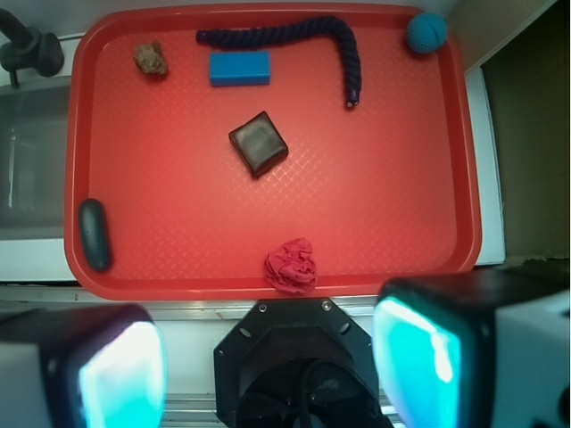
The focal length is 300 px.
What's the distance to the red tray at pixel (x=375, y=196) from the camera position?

28.8 centimetres.

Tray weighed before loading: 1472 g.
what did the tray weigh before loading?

1472 g

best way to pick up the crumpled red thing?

Pinch it gently from above.

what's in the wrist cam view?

A red tray holding several small objects, including a rope, a ball, blocks and a crumpled piece of material, with gripper parts along the bottom edge.

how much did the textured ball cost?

Can't tell the price from a photo.

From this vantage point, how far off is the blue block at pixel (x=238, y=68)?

28.3 centimetres.

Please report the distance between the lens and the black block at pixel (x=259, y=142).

26.4 centimetres.

